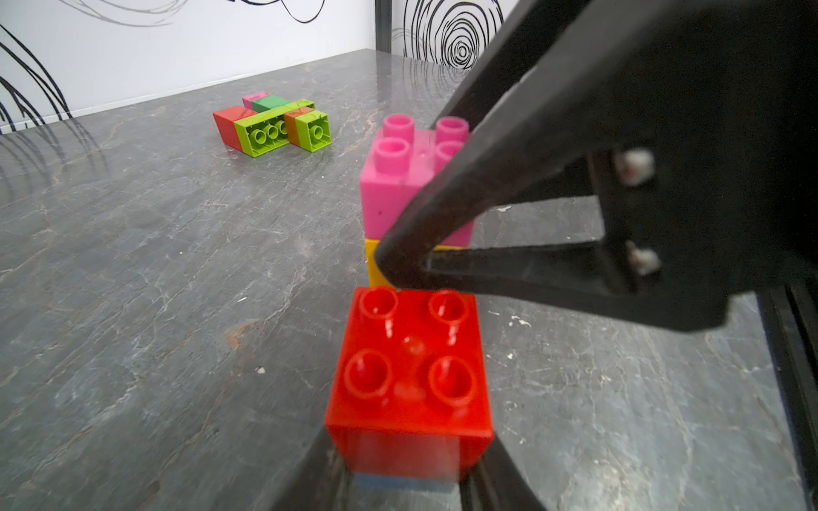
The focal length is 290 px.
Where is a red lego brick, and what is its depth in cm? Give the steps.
Position in the image: (413, 386)
Edges: (334, 380), (487, 387)
Size in pixels = sqrt((487 - 334)^2 + (387 - 380)^2) = 153 px
True size ≈ 3.2 cm
Depth = focal length * true size / size in pixels = 290 * 3.2 / 153 = 6.1 cm
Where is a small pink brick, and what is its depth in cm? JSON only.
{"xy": [453, 126], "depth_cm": 8.6}
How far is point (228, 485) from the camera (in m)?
0.122
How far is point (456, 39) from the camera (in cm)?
65.1
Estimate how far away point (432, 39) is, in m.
0.678
